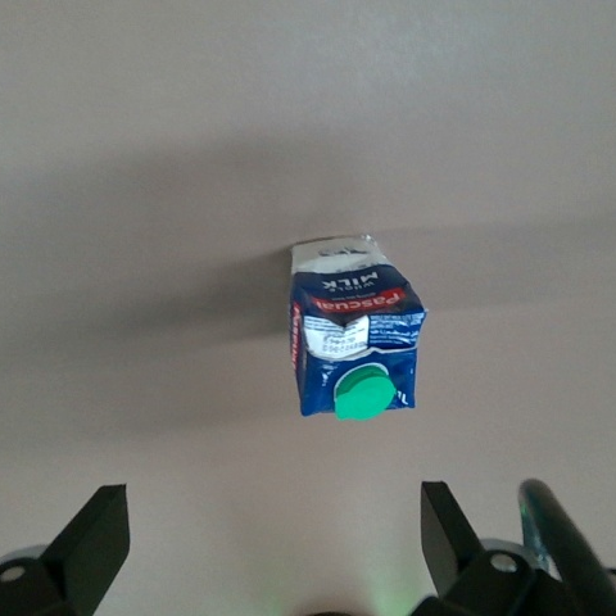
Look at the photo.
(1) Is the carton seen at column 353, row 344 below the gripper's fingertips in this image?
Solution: no
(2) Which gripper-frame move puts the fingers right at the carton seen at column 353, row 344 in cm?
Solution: right: 3.6, then up: 3.1, then forward: 9.7
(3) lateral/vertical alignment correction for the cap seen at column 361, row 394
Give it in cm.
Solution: right: 4.0, then up: 0.3
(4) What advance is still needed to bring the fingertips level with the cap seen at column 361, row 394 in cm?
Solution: 10.1
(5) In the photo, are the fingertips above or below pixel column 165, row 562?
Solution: above
